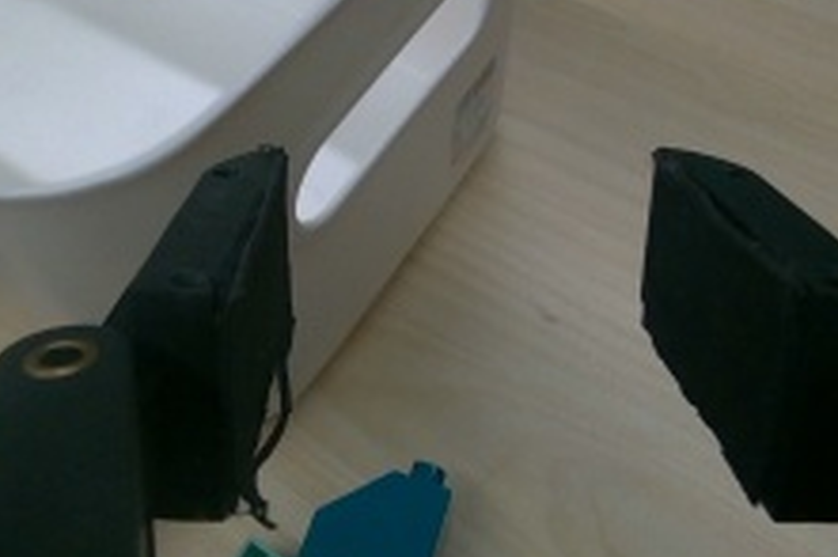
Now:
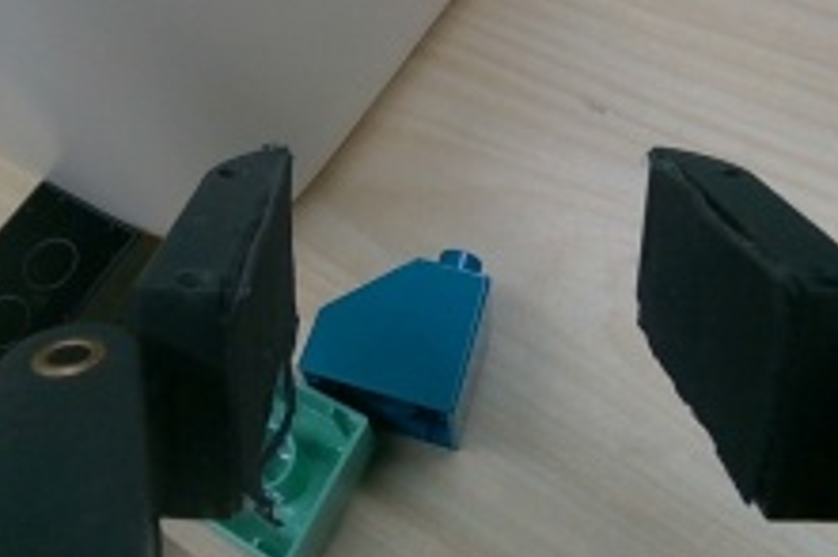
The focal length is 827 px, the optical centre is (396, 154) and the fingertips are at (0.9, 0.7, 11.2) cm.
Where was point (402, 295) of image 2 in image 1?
[382, 501]
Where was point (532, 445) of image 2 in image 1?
out of view
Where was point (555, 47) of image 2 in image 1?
[519, 259]
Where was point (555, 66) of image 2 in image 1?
[518, 277]
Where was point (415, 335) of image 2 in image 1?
[391, 536]
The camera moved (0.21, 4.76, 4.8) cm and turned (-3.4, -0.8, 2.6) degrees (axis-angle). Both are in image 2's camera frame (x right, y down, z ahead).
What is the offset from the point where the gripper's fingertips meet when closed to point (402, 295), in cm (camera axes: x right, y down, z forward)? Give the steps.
Same point in image 1: (382, 501)
Lens distortion: small
With the camera's turn undone = (382, 501) rotated by (3.4, 0.8, -2.6) degrees = (408, 445)
Shift in y = 445 - 295 = 150 px
Pixels from centre = 445 - 154 = 291 px
Depth = (focal length * move down - pixels from centre * move ahead) / shift = (827 * 4.76 - 291 * 4.8) / 150 = (3936.52 - 1396.8) / 150 = 2539.72 / 150 = 16.9 cm
Right of the camera = (x - centre x) * depth / focal length = (402 - 396) * 16.9 / 827 = 0.1 cm
Down from the camera = (y - centre y) * depth / focal length = (295 - 154) * 16.9 / 827 = 2.9 cm
Offset = (right, down, depth) - fingertips = (0.1, 2.9, 16.9) - (0.9, 0.7, 11.2) = (-0.8, 2.2, 5.7) cm
Would closing now pinch that exact spot? no
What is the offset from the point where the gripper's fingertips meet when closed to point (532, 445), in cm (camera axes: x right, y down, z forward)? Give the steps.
Same point in image 1: out of view, so can't triangulate
Depth ≈ 17.7 cm
Right of the camera = (x - centre x) * depth / focal length = (532 - 396) * 17.7 / 827 = 2.9 cm
Down from the camera = (y - centre y) * depth / focal length = (445 - 154) * 17.7 / 827 = 6.2 cm
Offset = (right, down, depth) - fingertips = (2.9, 6.2, 17.7) - (0.9, 0.7, 11.2) = (2.0, 5.5, 6.5) cm
Would closing now pinch that exact spot? no
